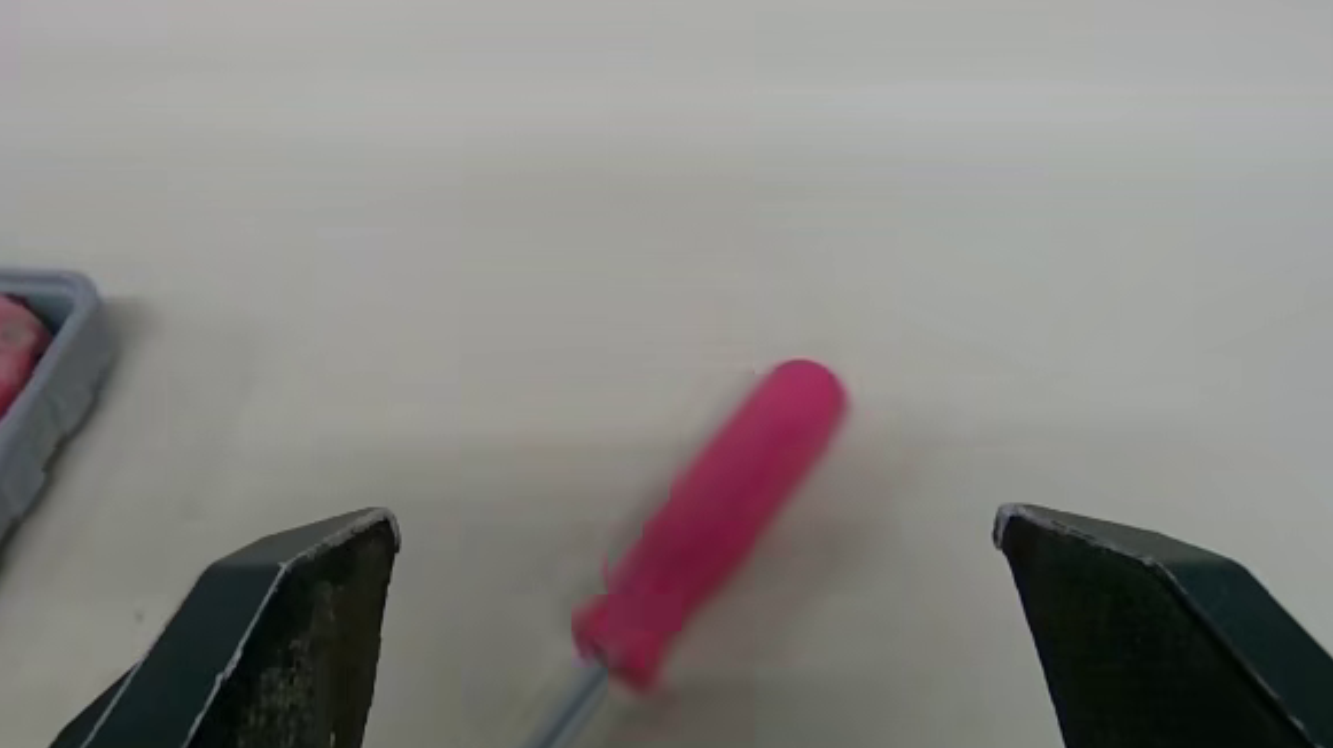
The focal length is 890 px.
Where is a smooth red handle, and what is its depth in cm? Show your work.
Location: (733, 489)
Edges: (672, 486), (751, 544)
Size in pixels = √((751 − 672)² + (544 − 486)²) = 98 px
Actual size ≈ 2.0 cm
Distance = focal length × actual size / size in pixels = 890 × 2.0 / 98 = 18.2 cm
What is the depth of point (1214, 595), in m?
0.068
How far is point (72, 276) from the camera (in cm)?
22.6
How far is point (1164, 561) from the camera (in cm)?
7.3
